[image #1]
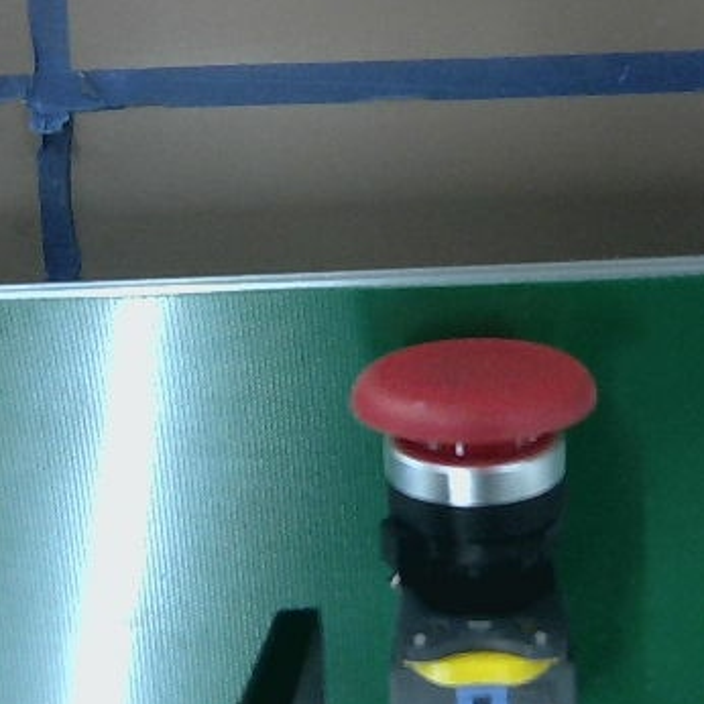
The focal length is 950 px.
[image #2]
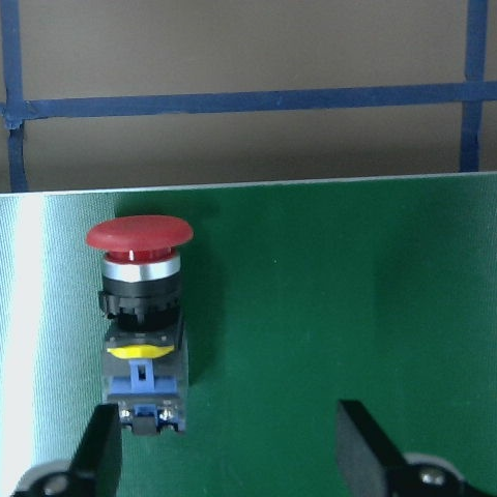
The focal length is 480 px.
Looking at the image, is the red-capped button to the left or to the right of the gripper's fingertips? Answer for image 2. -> left
